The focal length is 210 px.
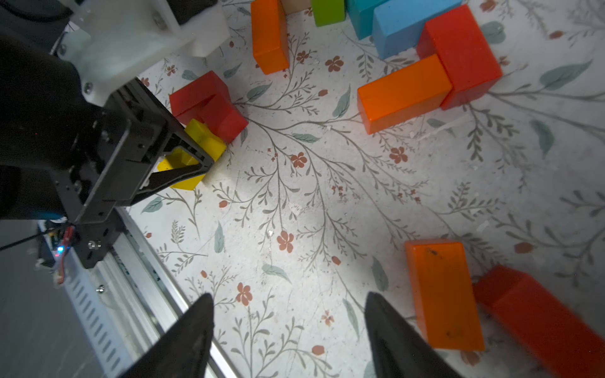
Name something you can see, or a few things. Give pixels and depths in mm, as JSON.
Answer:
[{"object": "scuffed orange brick", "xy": [442, 294], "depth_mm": 135}]

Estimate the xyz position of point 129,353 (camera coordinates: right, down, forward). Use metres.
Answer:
(-0.178, 0.172, 0.232)

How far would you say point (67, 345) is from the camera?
261 mm

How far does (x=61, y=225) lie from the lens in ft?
0.910

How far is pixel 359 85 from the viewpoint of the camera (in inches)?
7.93

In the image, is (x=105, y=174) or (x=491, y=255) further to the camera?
(x=491, y=255)

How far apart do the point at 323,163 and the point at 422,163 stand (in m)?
0.082

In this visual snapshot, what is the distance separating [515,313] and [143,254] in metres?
0.334

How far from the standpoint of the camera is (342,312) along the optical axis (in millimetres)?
177

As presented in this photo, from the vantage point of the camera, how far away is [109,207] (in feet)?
0.458

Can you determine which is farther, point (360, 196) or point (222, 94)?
point (222, 94)

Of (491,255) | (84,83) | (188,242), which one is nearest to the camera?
(84,83)

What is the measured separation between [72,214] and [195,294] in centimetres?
13.0

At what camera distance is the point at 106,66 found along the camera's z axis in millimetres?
110

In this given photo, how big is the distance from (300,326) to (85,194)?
0.181 m

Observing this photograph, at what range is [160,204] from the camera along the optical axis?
0.249 m

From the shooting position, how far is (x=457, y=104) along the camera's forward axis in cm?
17.1

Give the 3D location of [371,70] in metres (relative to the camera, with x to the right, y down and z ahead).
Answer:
(0.074, -0.102, 0.200)
